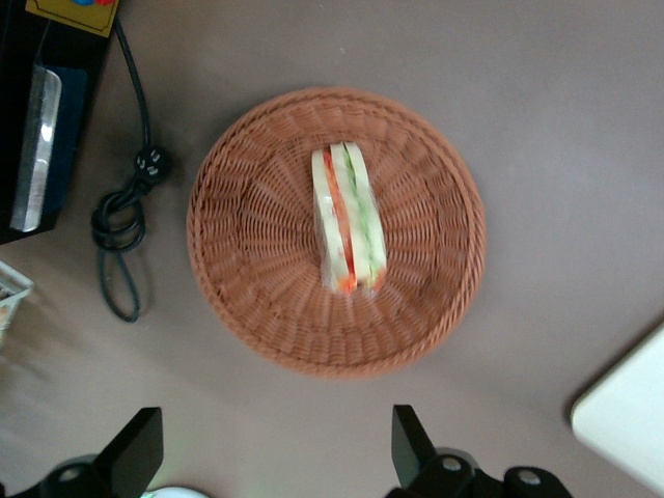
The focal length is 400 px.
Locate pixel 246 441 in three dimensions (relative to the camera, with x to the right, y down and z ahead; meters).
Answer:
(-0.120, 0.255, 0.544)

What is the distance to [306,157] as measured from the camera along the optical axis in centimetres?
41.6

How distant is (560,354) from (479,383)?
0.313 ft

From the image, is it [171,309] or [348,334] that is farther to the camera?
[171,309]

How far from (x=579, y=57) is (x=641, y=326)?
0.939 feet

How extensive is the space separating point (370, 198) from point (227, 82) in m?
0.199

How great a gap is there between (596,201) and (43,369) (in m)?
0.716

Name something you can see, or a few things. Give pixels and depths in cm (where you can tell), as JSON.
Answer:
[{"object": "basket", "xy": [249, 259], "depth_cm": 45.2}, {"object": "sandwich", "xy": [349, 220], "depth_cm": 34.1}, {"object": "coiled cable", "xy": [119, 223]}]

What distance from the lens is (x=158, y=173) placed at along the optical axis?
425 mm

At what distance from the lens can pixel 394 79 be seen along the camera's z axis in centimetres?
39.2

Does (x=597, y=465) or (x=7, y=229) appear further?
(x=597, y=465)

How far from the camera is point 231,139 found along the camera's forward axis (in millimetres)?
374

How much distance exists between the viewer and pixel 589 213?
404 millimetres

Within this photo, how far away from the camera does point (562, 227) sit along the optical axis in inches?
16.21

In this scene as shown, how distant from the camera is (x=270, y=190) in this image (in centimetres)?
42.9

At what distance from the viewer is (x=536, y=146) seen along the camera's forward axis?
0.393m

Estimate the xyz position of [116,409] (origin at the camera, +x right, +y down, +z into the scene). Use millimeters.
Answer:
(-305, 217, 558)

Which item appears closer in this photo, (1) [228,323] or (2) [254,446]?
(1) [228,323]
